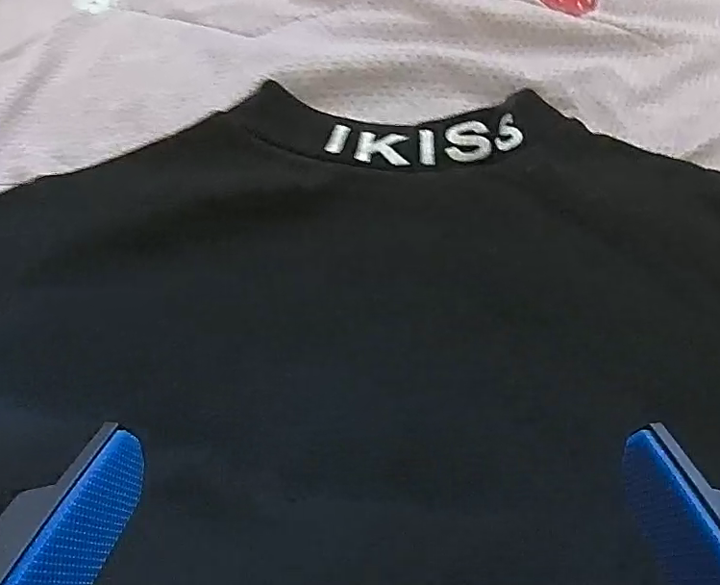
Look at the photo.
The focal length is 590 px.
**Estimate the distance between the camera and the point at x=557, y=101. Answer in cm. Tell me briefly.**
Looks like 29 cm.

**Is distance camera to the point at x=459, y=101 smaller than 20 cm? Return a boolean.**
false

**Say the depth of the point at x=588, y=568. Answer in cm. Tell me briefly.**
About 18 cm from the camera.

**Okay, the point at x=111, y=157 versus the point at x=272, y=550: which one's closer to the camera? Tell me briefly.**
The point at x=272, y=550 is the nearer one.

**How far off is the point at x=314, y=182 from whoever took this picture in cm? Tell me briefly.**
Somewhere near 25 cm.

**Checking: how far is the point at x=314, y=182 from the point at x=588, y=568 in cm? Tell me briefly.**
Roughly 19 cm.

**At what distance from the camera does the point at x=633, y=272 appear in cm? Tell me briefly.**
23 cm or so.

